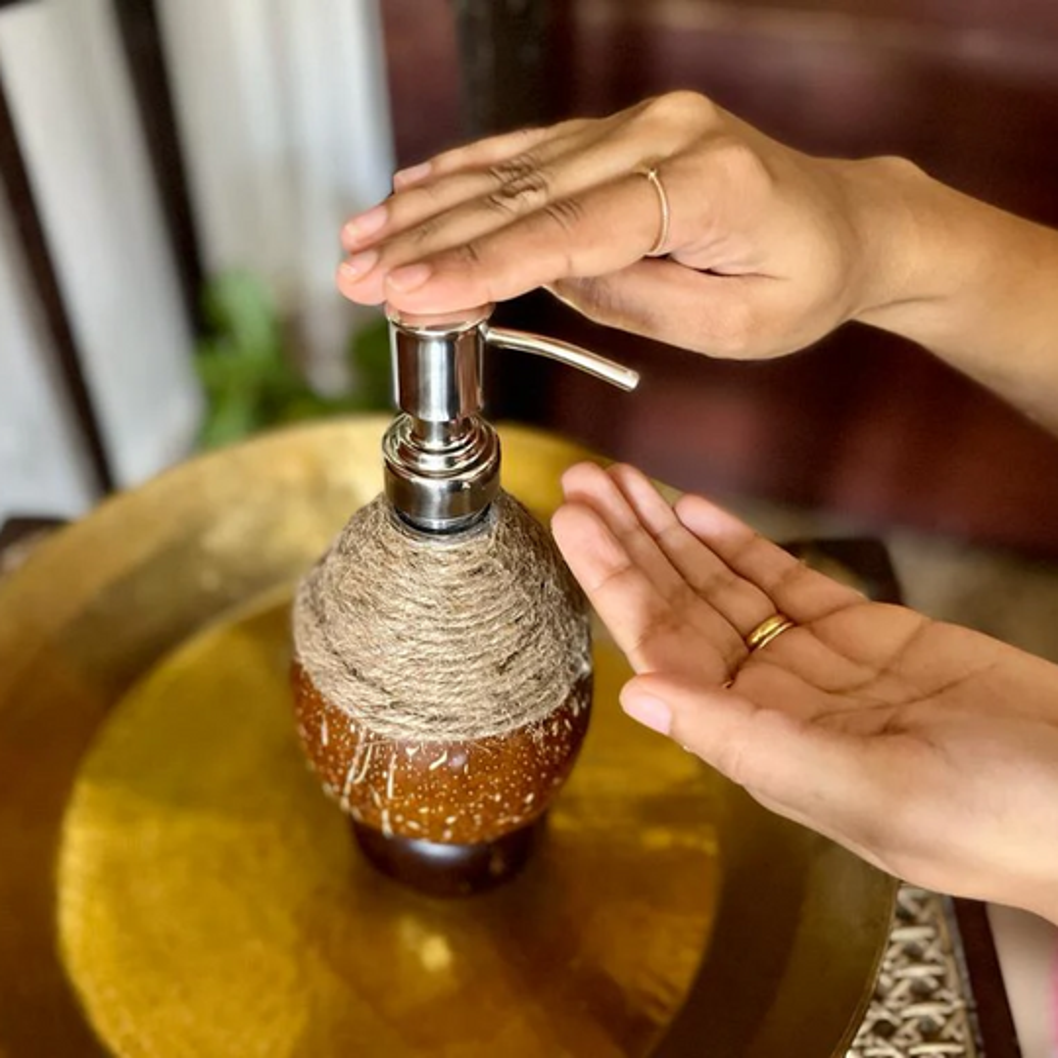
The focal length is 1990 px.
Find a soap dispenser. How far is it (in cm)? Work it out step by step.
Position in the image: (445, 629)
Edges: (433, 888), (457, 318)
Size in pixels = √((457 − 433)² + (888 − 318)²) = 571 px
Physical size ≈ 15.3 cm
Distance from the camera = focal length × physical size ÷ size in pixels = 1990 × 15.3 ÷ 571 = 53.3 cm
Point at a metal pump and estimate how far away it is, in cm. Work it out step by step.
Position in the image: (453, 414)
Edges: (402, 516), (500, 328)
Size in pixels = √((500 − 402)² + (516 − 328)²) = 212 px
Physical size ≈ 5.6 cm
Distance from the camera = focal length × physical size ÷ size in pixels = 1990 × 5.6 ÷ 212 = 52.6 cm
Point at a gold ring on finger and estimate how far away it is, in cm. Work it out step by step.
Position in the image: (663, 208)
Edges: (655, 165), (663, 255)
Size in pixels = √((663 − 655)² + (255 − 165)²) = 90 px
Physical size ≈ 2.4 cm
Distance from the camera = focal length × physical size ÷ size in pixels = 1990 × 2.4 ÷ 90 = 53.1 cm
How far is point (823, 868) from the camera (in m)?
0.59
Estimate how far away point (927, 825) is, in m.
0.50
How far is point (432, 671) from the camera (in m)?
0.53
